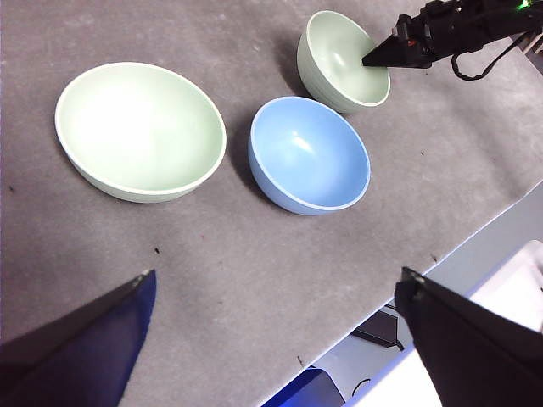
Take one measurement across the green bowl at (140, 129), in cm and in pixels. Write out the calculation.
Actual size ≈ 13.6 cm
Edges: (61, 93), (215, 170)
Size in pixels = √((215 - 61)² + (170 - 93)²) = 172 px
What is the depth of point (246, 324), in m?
0.34
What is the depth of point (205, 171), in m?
0.34
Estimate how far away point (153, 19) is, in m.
0.46
